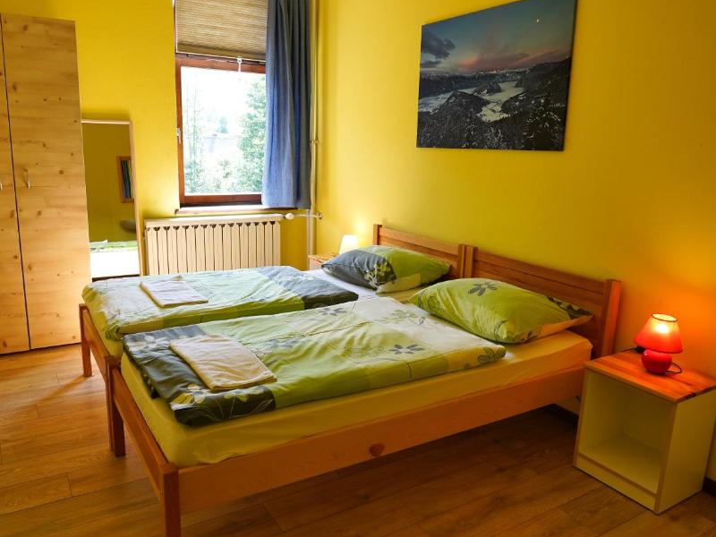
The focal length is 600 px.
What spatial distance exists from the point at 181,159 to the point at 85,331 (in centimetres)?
179

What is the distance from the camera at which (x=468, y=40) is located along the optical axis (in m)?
3.35

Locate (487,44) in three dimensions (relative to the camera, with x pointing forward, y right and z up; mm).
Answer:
(3231, 685, 1190)

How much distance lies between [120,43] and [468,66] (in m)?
2.40

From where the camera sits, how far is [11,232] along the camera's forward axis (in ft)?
11.6

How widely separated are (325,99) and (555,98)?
229 centimetres

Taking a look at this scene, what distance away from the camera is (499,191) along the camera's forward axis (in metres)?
3.32

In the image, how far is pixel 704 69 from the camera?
2.40m

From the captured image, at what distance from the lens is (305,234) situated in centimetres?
516

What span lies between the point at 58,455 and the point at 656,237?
2.77 meters

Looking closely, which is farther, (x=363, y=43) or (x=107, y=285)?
(x=363, y=43)

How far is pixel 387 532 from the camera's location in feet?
7.29

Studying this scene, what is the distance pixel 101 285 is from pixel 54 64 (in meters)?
1.37

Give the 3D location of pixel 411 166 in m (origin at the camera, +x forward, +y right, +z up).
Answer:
(3.94, 0.34, 0.66)

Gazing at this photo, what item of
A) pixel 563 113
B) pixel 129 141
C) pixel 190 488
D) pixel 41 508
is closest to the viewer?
pixel 190 488

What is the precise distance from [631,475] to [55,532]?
224 centimetres

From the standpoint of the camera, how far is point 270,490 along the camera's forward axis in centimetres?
245

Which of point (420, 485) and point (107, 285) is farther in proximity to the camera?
point (107, 285)

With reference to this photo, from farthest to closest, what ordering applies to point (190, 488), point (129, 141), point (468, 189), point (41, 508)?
point (129, 141), point (468, 189), point (41, 508), point (190, 488)

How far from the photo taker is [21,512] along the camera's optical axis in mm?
2232

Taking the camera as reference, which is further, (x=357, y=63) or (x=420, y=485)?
(x=357, y=63)

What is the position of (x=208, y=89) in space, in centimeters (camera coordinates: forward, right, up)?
(464, -116, 138)

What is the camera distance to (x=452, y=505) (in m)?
2.41
